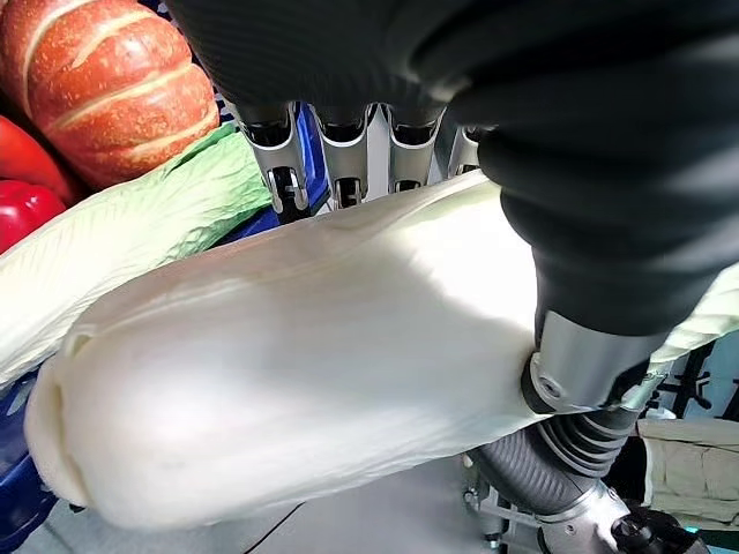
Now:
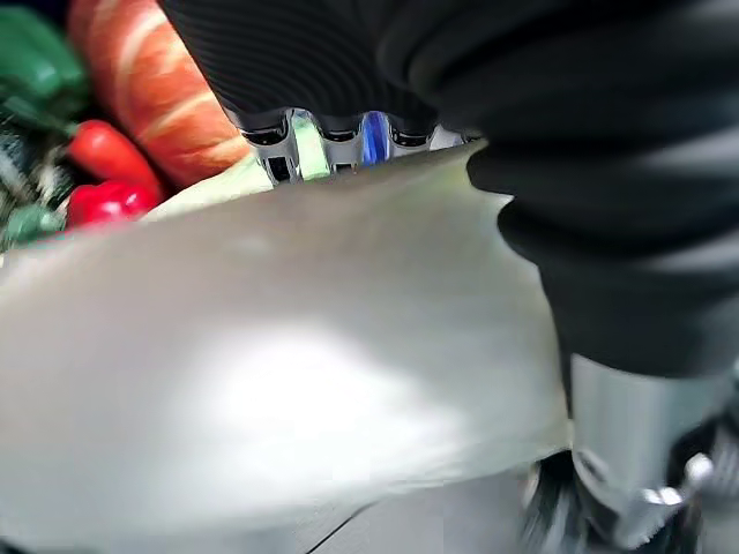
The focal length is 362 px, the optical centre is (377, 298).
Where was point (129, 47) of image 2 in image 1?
[33, 36]
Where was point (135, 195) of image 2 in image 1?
[37, 198]
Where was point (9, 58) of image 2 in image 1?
out of view
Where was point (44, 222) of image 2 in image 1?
out of view
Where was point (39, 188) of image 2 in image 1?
out of view
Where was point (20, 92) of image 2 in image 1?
out of view
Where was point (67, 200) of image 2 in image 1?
out of view
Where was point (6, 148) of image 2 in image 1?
out of view
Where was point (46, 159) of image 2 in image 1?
out of view
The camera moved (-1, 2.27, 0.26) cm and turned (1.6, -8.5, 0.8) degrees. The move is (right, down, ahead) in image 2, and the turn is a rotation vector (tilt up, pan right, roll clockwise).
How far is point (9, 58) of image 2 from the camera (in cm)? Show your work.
Match in image 1: out of view, so can't triangulate
Estimated depth ≈ 25.0 cm
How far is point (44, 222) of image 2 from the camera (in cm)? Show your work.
Match in image 1: out of view, so can't triangulate
Estimated depth ≈ 29.7 cm
